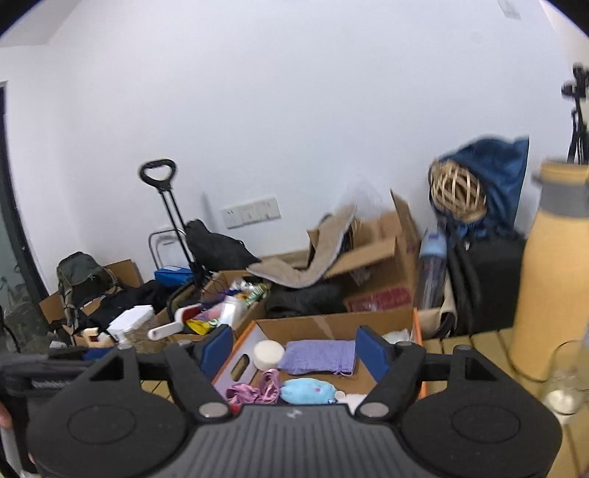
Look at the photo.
Of point [326, 91] and point [340, 350], the lower depth value goes to point [340, 350].
Measured from the camera, point [463, 325] is 0.44 meters away.
Point [260, 189] appears at a camera distance of 1.05 meters.
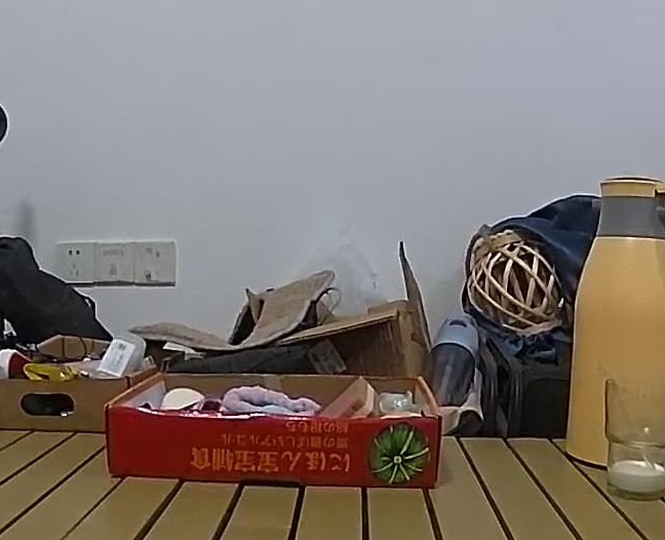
Of point [623, 34] and point [652, 451], the lower depth value goes to point [652, 451].
Measured from the camera, point [648, 50] is 1.48 meters away.
Point [472, 65] appears at a camera distance of 1.49 meters.
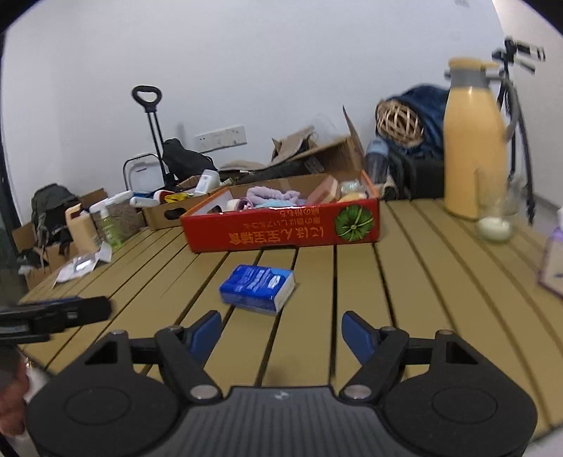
Of point [444, 79] and point [283, 309], the lower depth value goes to point [283, 309].
Measured from the camera, point [91, 78] is 0.98 meters away.
Point [125, 338] appears at a camera distance of 0.08 meters.
